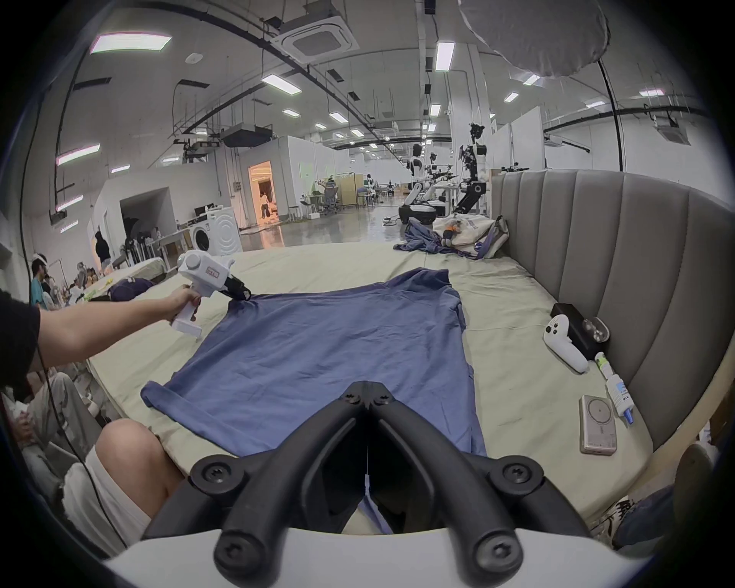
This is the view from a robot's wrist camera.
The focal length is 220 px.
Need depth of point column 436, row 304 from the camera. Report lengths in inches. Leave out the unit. 19.1
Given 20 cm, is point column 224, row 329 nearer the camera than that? no
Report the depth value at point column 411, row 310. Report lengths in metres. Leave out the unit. 0.480
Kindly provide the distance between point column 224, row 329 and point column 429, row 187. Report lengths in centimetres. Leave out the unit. 421.3
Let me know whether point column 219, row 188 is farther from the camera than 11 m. no
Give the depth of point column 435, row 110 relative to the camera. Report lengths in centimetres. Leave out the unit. 500.3
